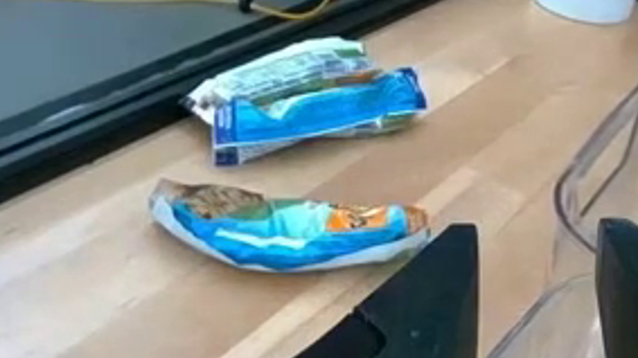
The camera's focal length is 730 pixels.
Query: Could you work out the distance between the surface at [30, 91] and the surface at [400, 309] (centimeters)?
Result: Looks like 226.0cm.
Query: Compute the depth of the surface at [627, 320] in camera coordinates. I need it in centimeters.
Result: It's about 8.6cm away.
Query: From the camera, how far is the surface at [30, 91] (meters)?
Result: I'd say 2.177m.
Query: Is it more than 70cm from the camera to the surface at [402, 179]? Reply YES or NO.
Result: NO
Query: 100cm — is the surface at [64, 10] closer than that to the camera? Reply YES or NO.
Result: NO
